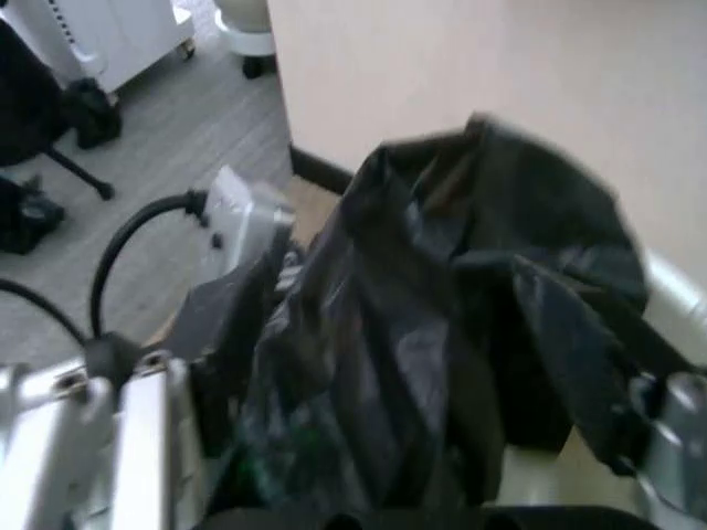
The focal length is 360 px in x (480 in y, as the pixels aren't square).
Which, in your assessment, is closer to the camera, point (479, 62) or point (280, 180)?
point (479, 62)

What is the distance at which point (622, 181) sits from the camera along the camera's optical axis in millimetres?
418

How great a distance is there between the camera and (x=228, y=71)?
1.17m

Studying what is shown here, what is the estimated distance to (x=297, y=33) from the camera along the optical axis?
0.61 metres

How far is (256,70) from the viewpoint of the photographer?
112.2cm

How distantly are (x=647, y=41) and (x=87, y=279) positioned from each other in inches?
35.70

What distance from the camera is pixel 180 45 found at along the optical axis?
4.036 feet

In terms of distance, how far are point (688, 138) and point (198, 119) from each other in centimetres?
103.8

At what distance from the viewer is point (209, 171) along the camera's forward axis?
87.4cm

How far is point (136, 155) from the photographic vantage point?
36.77 inches

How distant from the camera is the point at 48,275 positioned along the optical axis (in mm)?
714

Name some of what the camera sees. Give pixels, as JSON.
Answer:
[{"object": "bag", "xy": [442, 331]}]

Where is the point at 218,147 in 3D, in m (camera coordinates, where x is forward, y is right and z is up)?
(0.925, -0.342, 0.235)

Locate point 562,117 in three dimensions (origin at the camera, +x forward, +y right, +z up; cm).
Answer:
(42.6, 25.5, 13.6)

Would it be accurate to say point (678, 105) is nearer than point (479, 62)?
Yes

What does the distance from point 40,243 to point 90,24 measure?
473 mm

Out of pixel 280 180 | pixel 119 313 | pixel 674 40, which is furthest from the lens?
pixel 280 180

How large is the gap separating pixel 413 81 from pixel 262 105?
0.63 meters
